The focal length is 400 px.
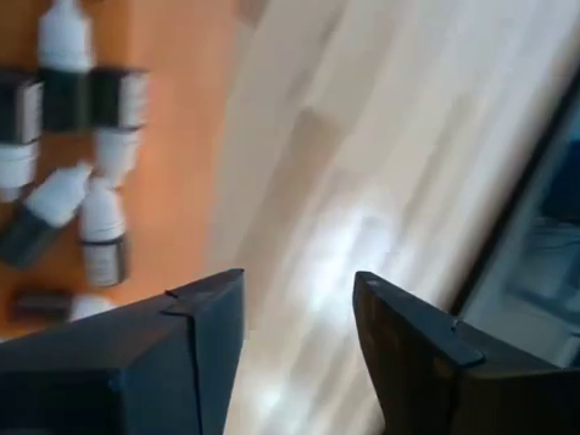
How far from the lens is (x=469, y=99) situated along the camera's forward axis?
30.5 centimetres

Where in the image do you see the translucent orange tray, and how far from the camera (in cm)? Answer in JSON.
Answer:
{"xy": [174, 144], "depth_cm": 18.2}

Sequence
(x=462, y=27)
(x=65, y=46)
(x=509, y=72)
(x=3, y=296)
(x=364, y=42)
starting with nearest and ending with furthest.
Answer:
(x=65, y=46)
(x=3, y=296)
(x=364, y=42)
(x=462, y=27)
(x=509, y=72)

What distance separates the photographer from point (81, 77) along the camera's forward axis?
0.14m

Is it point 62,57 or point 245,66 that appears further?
point 245,66

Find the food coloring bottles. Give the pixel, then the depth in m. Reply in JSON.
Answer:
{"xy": [63, 101], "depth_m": 0.138}

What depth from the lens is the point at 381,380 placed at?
0.289ft

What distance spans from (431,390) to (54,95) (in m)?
0.15

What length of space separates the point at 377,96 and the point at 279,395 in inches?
8.98

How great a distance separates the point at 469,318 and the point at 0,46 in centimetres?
43.7

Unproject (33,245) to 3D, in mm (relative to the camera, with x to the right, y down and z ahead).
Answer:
(-103, 11, 152)

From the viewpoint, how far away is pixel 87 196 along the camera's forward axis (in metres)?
0.16

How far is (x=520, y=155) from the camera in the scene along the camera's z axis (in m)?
0.39

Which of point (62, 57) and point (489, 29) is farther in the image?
point (489, 29)

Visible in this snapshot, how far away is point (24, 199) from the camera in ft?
0.49

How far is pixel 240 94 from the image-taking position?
0.19 metres

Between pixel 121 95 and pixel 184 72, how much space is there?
0.121 ft

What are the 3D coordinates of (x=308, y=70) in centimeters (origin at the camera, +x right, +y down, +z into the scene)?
(1.0, -7.8, 21.1)

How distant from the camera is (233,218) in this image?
21.8cm
